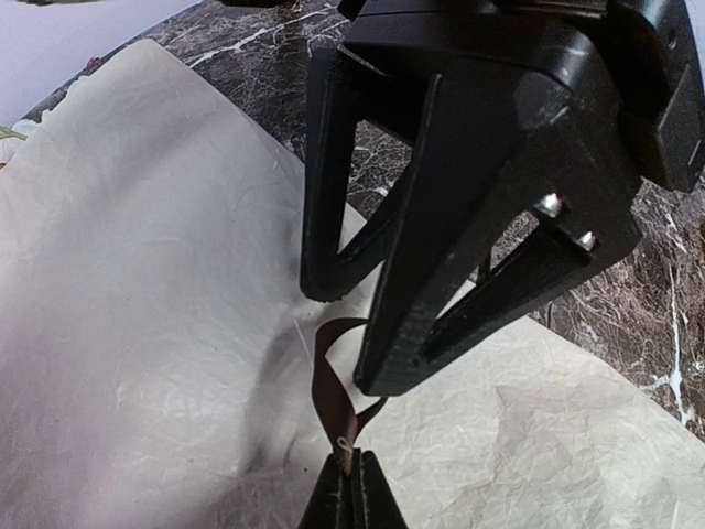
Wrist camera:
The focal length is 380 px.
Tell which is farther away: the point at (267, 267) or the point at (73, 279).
The point at (267, 267)

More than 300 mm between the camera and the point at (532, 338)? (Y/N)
N

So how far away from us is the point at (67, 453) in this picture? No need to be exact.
Roughly 80 mm

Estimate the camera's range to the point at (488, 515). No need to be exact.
Roughly 96 mm

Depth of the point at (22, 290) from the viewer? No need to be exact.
Roughly 99 mm

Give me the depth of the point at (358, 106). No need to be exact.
Roughly 98 mm

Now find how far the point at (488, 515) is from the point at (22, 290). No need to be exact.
Roughly 174 mm

